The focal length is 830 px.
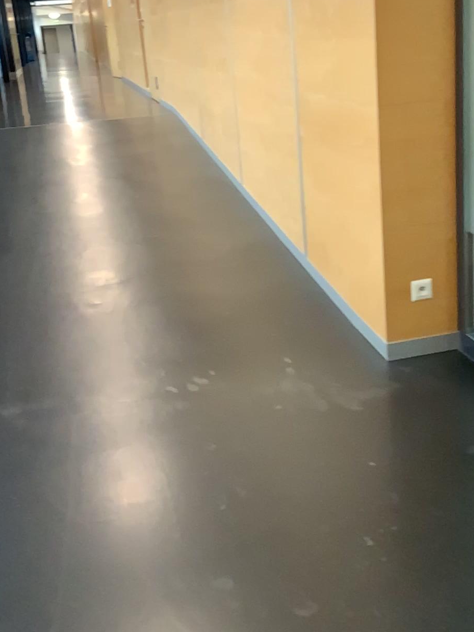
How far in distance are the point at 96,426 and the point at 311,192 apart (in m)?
1.72

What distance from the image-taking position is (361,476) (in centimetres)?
264

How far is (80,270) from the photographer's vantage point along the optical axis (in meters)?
4.68

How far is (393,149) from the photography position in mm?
3127

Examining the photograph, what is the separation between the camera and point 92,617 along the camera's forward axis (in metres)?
2.16

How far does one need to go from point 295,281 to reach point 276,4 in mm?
1487

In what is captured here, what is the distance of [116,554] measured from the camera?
93.7 inches

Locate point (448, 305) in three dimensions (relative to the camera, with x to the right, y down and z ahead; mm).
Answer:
(874, -44, 3408)

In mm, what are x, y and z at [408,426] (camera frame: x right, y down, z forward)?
(604, 384, 2928)

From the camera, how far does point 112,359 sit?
3.65 m

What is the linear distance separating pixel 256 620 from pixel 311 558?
0.27 meters

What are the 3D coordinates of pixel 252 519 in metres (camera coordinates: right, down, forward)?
(0.05, 0.59, 2.47)

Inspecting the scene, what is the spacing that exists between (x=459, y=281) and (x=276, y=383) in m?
0.87

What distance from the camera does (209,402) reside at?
322 cm

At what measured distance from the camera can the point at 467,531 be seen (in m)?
2.33

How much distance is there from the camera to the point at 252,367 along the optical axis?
138 inches
